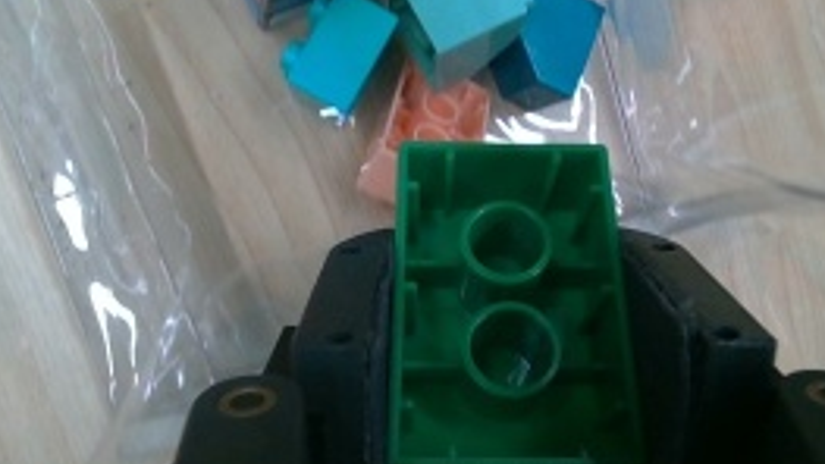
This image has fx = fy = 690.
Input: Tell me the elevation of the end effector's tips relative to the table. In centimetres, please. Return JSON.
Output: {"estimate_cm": 12.2}
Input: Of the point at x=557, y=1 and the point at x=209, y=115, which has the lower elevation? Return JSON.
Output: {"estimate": "point at x=209, y=115"}
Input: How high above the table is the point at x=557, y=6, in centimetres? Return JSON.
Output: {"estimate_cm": 3.2}
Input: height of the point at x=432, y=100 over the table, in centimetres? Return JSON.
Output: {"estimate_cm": 2.1}
